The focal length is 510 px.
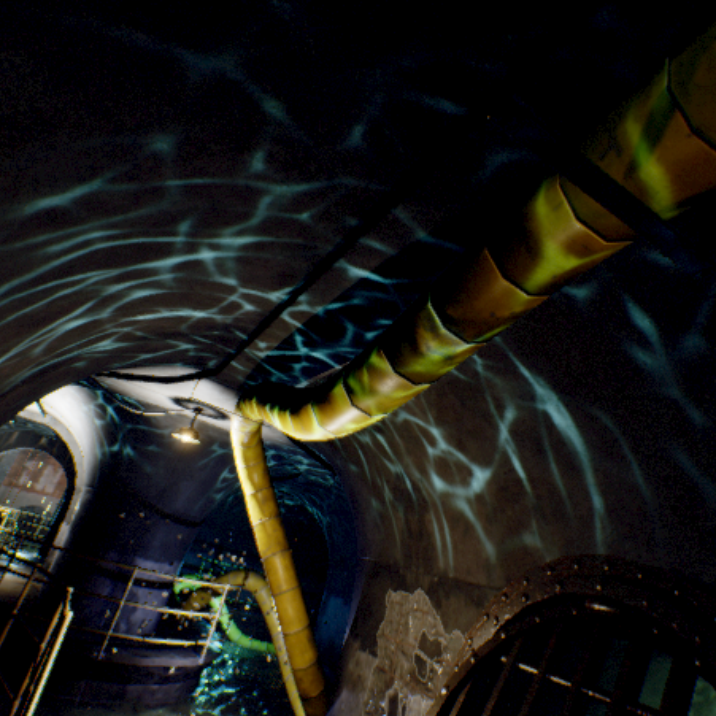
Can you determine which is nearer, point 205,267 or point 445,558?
point 205,267

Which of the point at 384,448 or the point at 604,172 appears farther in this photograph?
the point at 384,448

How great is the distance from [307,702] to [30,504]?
32.6 meters

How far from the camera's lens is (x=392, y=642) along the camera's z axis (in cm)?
551

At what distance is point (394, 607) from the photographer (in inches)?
224

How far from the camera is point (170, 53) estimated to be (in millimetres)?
1642

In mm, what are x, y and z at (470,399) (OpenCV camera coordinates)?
(942, 338, 4135)

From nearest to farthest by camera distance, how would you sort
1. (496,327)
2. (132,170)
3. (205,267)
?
(132,170)
(496,327)
(205,267)

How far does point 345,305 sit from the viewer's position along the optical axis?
368 centimetres

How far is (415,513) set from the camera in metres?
5.55

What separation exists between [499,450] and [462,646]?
5.58ft

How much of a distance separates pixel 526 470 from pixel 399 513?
225 centimetres

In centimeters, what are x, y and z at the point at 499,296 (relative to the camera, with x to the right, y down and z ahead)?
(65, -28, 227)

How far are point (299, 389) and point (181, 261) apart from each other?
149 cm

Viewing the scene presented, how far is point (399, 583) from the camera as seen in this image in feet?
18.8

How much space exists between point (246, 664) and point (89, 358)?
37.9 feet

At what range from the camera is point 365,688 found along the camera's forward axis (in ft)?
18.5

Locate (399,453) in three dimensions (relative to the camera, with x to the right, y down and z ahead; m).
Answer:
(0.47, 1.03, 5.51)

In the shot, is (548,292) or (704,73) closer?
(704,73)

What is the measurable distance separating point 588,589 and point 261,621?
1643 centimetres

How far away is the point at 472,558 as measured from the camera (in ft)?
15.4

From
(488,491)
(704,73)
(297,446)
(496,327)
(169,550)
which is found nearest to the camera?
(704,73)

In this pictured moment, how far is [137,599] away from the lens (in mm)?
9866
